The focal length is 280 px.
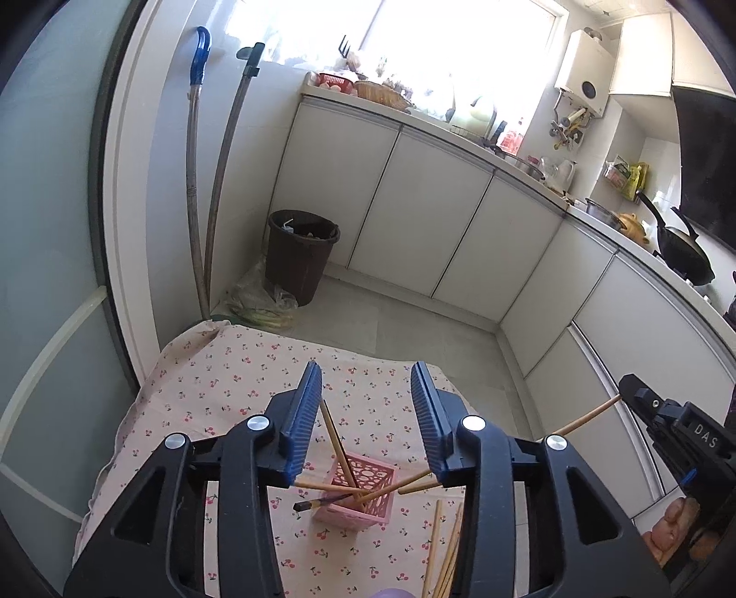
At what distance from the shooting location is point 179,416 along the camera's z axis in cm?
32.7

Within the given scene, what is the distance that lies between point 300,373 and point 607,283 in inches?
38.47

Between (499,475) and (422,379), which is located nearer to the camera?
(499,475)

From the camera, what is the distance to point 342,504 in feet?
0.86

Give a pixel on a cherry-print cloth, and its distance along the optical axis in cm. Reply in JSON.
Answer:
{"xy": [216, 382], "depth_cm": 40.4}

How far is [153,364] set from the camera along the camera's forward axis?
0.37 m

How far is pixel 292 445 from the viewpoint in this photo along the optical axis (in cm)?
7.1

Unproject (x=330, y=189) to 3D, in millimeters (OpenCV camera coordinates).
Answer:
(-144, -433, 1046)

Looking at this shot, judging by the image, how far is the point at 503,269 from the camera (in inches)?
46.24

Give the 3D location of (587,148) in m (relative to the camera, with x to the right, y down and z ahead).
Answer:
(1.331, -0.919, 1.140)

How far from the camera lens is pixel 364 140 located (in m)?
0.94

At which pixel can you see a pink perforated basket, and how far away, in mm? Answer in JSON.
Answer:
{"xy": [368, 506], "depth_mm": 293}

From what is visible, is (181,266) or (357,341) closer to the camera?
(181,266)

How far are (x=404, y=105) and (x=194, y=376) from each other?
1.17 meters

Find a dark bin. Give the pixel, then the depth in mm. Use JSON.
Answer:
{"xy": [301, 253], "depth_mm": 894}

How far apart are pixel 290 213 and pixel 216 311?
1.481 feet

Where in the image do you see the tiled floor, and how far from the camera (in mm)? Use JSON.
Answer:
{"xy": [391, 317], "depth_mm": 1217}

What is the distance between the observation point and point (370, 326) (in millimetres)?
1112

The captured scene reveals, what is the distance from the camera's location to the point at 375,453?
396 mm

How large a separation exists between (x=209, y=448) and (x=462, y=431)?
0.249 feet

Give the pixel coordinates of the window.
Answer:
(441, 41)

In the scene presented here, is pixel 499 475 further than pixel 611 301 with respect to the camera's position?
No
